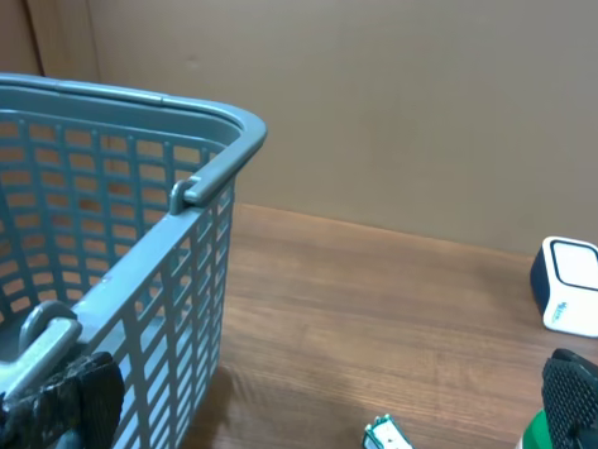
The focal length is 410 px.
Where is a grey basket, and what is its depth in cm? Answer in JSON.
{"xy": [48, 147], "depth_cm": 37.4}
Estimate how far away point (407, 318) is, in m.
0.560
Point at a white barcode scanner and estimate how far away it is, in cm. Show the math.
Position in the image: (570, 280)
Edges: (566, 331), (583, 241)
Apparent span = √((583 - 566)² + (331 - 241)²) = 92 px
Actual span ≈ 13.6 cm
Depth = focal length · actual span / apparent span = 410 · 13.6 / 92 = 60.6 cm
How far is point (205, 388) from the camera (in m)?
0.383
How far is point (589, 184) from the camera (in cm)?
65.3
